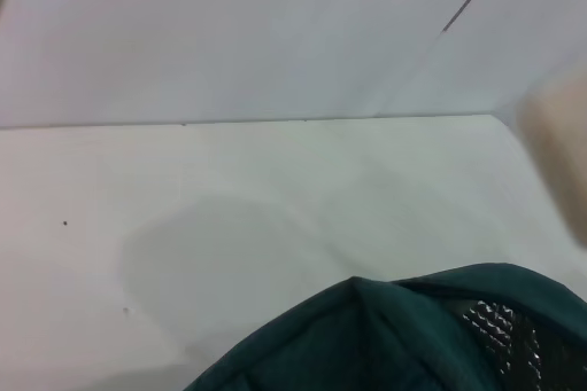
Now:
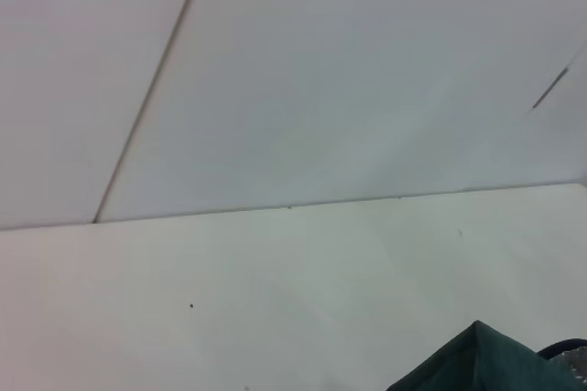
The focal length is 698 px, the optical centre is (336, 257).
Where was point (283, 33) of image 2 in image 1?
out of view
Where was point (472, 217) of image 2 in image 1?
[380, 145]
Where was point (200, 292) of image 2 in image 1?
[75, 210]
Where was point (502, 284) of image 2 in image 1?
[406, 213]
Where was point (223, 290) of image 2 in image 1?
[102, 209]
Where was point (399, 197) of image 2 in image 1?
[304, 121]
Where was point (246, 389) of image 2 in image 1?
[123, 311]
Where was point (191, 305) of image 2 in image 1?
[64, 223]
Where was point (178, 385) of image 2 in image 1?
[45, 306]
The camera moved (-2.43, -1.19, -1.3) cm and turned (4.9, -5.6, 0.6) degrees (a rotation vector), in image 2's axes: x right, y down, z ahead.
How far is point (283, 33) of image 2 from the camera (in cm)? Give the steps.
In image 1: out of view, so can't triangulate
Depth ≈ 36.5 cm
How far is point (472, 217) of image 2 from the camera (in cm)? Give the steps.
In image 1: (380, 145)
Lens distortion: small
Corrected for the turn = (380, 145) rotated by (-4.9, 5.6, -0.6) degrees = (448, 204)
Parallax in x = 448 − 472 = -24 px
Pixels from centre = 448 − 336 = 112 px
Depth = (focal length × move right − pixels from centre × move ahead) / parallax = (698 × (-2.43) − 112 × (-1.3)) / (-24) = (-1696.14 − (-145.6)) / (-24) = -1550.54 / (-24) = 64.6 cm
